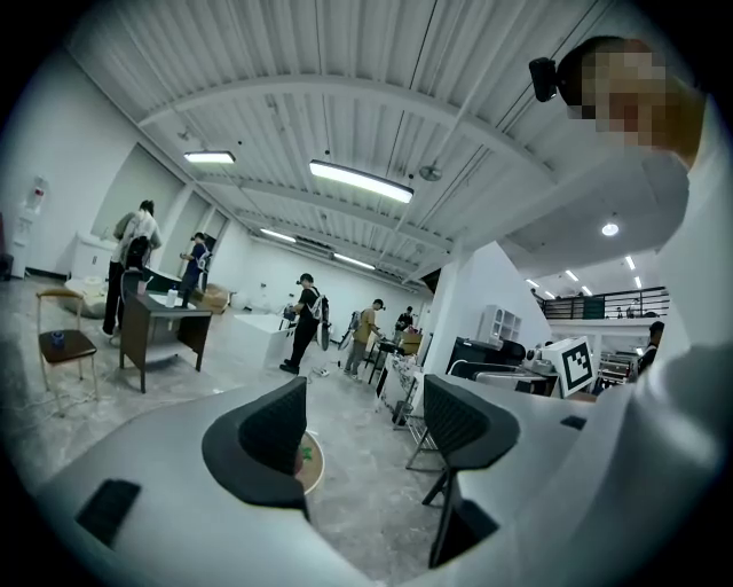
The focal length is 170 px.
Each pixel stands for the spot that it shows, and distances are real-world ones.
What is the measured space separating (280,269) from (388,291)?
352.4cm

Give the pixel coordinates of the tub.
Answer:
(310, 461)

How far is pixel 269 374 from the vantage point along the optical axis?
216.7 centimetres

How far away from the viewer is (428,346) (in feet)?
9.629

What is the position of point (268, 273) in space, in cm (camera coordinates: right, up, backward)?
(-319.0, 65.5, -511.3)

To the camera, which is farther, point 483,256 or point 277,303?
point 277,303

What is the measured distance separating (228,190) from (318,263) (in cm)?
322.7

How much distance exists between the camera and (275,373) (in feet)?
7.433

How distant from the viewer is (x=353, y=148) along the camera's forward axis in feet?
5.290

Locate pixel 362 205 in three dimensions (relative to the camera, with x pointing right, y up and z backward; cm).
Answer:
(-8.8, 150.4, -276.6)

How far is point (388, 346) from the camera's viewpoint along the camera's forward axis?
10.797 feet

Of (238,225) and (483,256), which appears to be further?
(238,225)

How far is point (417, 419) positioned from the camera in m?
1.843

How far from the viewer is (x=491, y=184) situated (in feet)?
4.761

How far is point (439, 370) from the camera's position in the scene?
2126 millimetres

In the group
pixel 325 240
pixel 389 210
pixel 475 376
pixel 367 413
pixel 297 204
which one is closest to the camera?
pixel 475 376

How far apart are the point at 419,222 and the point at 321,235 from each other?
2.817 m

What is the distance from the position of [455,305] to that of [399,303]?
307.8cm
